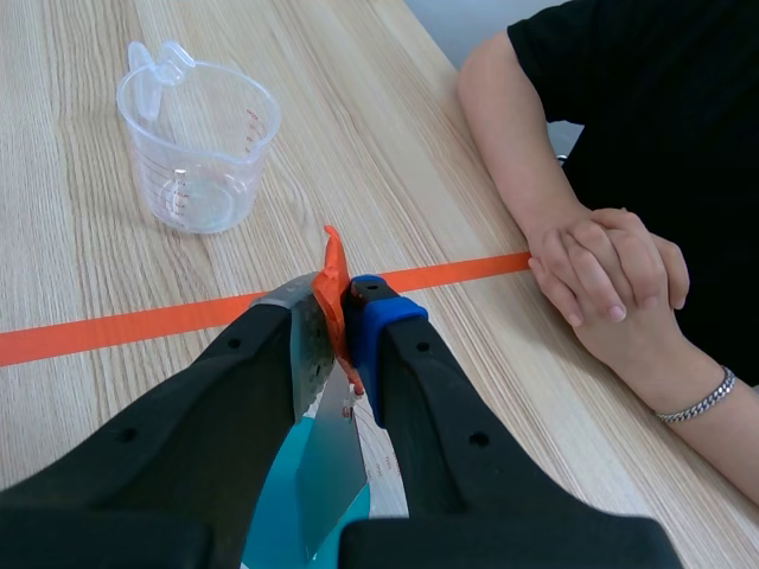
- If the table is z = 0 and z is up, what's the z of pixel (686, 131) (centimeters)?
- 13.0 centimeters
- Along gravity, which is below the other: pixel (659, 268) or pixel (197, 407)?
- pixel (659, 268)
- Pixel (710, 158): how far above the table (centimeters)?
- 12.7 centimeters
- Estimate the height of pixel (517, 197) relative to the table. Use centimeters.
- 2.6 centimeters
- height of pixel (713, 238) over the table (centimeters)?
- 7.8 centimeters
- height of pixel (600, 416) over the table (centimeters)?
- 0.0 centimeters
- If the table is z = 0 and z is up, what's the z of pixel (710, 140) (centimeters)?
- 13.8 centimeters
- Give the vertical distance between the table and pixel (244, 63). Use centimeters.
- 0.0 centimeters
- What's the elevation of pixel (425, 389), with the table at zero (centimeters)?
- 21.0 centimeters
